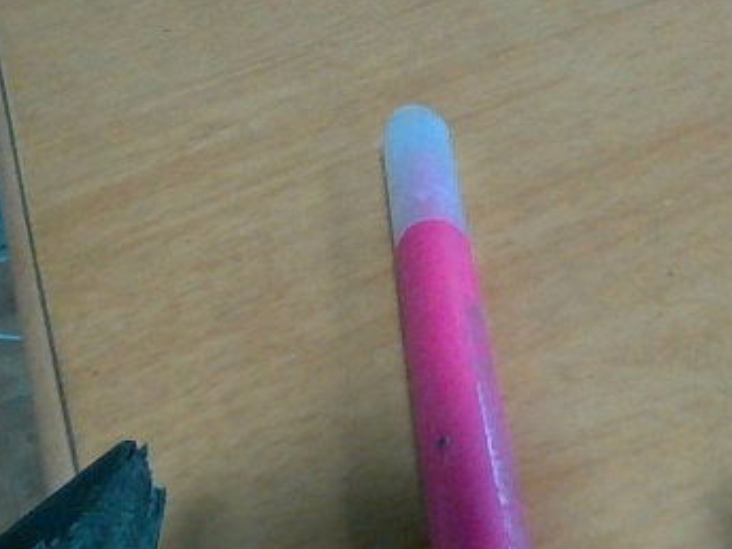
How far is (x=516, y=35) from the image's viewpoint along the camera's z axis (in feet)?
0.74

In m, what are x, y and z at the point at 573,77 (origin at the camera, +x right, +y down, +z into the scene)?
(0.051, -0.049, 0.209)

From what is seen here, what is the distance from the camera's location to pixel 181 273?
0.616 ft

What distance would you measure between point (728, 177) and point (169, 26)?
16.2 cm

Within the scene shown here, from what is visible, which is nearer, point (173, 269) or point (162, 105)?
point (173, 269)

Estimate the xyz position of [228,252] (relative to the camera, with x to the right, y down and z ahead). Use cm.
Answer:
(-3.0, -0.5, 18.9)

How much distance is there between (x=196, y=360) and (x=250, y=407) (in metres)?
0.02

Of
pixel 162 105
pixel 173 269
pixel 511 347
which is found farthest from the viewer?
pixel 162 105

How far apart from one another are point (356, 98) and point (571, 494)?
118 millimetres

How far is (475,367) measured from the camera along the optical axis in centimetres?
14.5

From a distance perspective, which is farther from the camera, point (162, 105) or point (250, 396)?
point (162, 105)

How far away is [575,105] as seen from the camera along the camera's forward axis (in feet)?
0.67

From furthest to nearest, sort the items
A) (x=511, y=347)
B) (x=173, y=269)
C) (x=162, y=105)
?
1. (x=162, y=105)
2. (x=173, y=269)
3. (x=511, y=347)

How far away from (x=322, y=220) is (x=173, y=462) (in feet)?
0.21

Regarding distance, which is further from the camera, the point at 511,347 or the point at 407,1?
the point at 407,1

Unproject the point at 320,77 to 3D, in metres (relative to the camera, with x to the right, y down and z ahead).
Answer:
(-0.012, -0.051, 0.225)

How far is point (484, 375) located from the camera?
0.14m

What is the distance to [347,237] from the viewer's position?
7.35 inches

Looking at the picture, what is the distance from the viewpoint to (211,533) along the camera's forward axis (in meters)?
0.15

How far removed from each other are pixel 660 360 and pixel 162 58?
161 millimetres

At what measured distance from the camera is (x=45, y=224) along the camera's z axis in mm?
205

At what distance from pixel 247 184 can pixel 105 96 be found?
0.06m

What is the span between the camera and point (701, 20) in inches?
8.56
